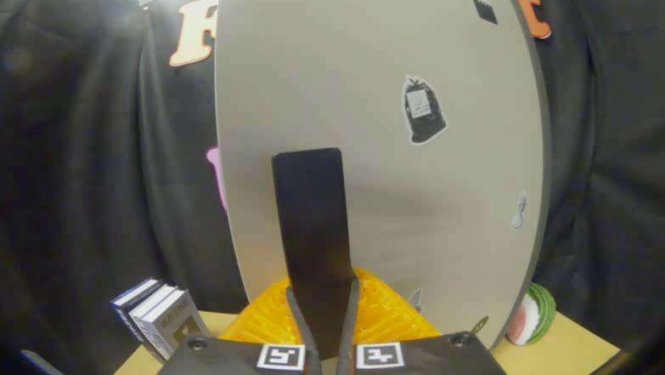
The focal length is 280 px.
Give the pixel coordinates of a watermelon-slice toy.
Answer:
(534,315)

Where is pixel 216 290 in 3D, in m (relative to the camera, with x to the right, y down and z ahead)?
(-0.370, 0.394, 0.798)

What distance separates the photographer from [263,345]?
0.072 m

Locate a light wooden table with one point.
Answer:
(563, 349)

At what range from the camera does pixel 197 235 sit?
0.785 m

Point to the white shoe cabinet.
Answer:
(369, 51)

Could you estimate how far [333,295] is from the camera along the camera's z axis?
124 millimetres

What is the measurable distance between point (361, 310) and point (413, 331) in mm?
25

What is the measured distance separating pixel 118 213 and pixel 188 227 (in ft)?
0.869

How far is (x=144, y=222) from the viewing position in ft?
2.606

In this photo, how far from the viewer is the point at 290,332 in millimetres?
89

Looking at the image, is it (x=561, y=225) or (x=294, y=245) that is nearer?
(x=294, y=245)

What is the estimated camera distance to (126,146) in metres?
0.741

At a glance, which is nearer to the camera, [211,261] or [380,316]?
[380,316]

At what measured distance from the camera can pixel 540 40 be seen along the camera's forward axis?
0.593m

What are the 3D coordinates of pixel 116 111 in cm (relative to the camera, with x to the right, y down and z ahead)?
(-72.9, -26.3, 69.6)

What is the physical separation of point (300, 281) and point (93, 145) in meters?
0.927

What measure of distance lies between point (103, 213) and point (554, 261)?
61.84 inches

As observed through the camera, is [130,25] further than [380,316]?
Yes

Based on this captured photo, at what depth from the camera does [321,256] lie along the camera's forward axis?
0.122 meters
